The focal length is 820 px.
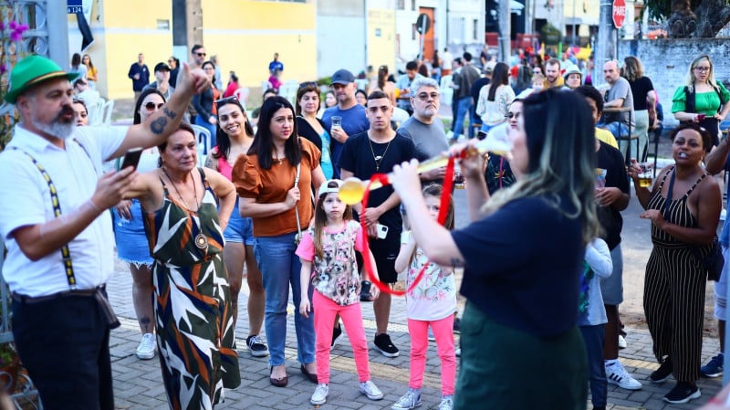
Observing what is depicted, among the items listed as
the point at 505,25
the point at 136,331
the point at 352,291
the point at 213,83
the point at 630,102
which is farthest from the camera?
the point at 505,25

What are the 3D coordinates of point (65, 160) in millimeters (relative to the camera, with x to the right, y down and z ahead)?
(-1292, -193, 3555)

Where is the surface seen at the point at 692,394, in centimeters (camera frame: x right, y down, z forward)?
(216, 125, 544)

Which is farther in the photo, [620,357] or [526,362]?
[620,357]

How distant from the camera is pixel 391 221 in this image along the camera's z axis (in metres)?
6.40

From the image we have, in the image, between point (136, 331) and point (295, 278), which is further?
point (136, 331)

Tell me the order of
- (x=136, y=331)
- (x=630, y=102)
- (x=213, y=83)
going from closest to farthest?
(x=136, y=331), (x=630, y=102), (x=213, y=83)

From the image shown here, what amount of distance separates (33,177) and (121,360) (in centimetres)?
332

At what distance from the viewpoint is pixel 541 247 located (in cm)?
279

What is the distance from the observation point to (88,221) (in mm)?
3301

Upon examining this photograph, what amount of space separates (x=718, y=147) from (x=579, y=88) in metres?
1.42

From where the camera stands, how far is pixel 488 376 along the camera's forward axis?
293 cm

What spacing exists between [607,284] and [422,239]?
10.2 feet

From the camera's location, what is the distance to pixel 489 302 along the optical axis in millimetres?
2906

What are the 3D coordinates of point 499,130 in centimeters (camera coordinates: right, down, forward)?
(53, -29, 322)

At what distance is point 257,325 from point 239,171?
1.42 m

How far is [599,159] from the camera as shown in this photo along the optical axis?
554cm

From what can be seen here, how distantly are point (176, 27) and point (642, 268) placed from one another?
506 inches

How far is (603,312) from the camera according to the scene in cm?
506

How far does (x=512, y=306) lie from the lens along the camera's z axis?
2.87 metres

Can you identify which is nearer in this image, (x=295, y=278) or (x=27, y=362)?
(x=27, y=362)

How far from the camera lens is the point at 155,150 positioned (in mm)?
6613

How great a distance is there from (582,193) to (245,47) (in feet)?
107
